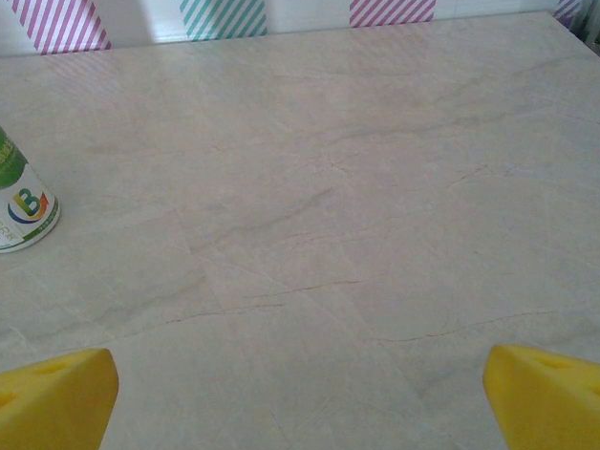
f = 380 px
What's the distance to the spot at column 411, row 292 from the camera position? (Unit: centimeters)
It's 18.9 cm away.
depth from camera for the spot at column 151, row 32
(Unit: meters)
Close to 0.403 m.
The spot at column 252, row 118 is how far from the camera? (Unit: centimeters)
It's roughly 30.0 cm from the lens.
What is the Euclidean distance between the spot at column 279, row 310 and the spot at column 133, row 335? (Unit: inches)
I get 2.9 in.
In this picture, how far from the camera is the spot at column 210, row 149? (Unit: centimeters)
About 27.8 cm.
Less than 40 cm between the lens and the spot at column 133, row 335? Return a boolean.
True
